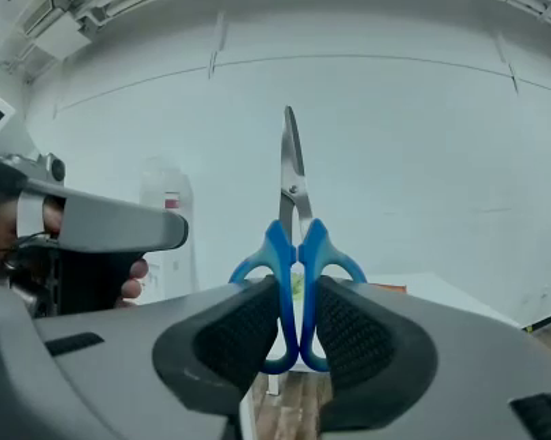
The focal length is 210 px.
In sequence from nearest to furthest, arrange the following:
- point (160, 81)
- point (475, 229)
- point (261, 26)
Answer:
point (475, 229)
point (261, 26)
point (160, 81)

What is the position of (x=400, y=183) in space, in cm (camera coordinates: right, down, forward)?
(73.5, -19.4, 107.4)

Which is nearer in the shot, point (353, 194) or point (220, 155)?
point (353, 194)

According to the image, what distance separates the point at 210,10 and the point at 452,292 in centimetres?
264.1

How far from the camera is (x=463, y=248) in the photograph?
3.317 feet

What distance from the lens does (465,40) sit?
82.1 centimetres

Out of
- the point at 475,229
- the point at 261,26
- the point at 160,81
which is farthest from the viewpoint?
the point at 160,81

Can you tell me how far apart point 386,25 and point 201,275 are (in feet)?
7.424

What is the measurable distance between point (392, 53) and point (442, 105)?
0.512 metres

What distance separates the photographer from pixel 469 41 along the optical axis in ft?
2.664

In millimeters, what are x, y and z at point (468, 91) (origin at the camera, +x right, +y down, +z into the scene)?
(1352, -828, 890)

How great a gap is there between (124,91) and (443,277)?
2.892 meters

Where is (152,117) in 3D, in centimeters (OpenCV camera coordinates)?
(-100.4, -76.1, 138.7)

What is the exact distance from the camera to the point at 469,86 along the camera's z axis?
88.1cm

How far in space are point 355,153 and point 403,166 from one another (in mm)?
306

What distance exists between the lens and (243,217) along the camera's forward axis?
1.281 meters

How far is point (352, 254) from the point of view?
1164 millimetres

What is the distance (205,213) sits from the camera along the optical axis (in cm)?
133.2

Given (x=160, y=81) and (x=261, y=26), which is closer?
(x=261, y=26)

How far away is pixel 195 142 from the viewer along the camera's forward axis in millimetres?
1317

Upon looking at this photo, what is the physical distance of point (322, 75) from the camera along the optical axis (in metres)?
1.107

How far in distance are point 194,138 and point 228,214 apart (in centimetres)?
58.9
